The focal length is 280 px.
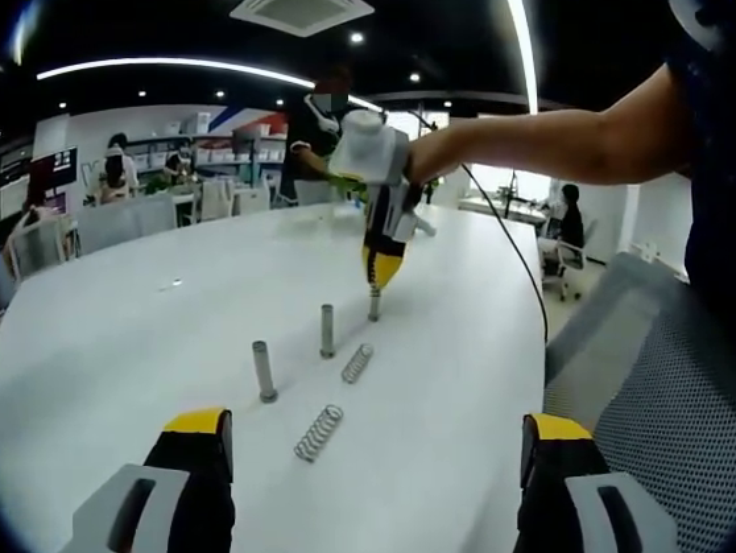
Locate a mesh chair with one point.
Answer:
(654, 396)

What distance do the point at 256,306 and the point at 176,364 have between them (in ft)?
0.518

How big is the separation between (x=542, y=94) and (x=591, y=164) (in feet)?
16.203

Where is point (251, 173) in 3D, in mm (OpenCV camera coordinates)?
(-1731, -1520, 3678)

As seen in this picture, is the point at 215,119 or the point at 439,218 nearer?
the point at 439,218

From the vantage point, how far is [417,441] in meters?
0.187

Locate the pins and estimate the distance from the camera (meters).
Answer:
(326,331), 0.278 meters

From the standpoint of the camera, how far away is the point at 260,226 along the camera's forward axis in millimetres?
950

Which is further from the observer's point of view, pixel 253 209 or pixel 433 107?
pixel 433 107

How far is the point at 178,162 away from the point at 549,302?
5.134 meters

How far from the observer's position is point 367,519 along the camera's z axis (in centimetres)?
12.4

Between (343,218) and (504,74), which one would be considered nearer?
(343,218)

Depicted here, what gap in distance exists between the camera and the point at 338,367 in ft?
0.896

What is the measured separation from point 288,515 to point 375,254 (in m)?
0.296

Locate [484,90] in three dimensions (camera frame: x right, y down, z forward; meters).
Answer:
(2.008, -3.357, 3.860)

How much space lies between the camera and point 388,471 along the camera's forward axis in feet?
0.528

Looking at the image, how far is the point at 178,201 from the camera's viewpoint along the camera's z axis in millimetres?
2351

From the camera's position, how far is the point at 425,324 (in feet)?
1.207

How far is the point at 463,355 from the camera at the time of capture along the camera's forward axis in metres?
0.300
